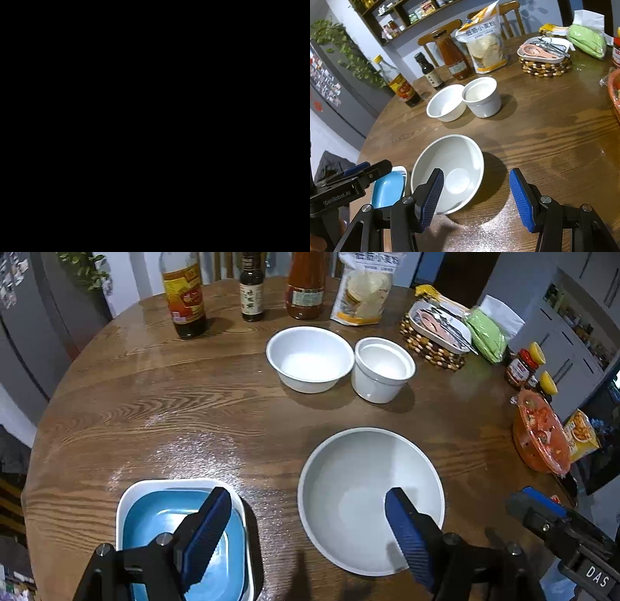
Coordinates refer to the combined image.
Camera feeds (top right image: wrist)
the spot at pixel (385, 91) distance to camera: 142.9cm.
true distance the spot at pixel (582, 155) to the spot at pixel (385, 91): 169.6cm.
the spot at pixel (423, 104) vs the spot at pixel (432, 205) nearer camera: The spot at pixel (432, 205).
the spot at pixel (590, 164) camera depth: 16.7cm.
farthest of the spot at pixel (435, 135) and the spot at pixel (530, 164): The spot at pixel (435, 135).
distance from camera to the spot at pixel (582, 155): 18.4cm.
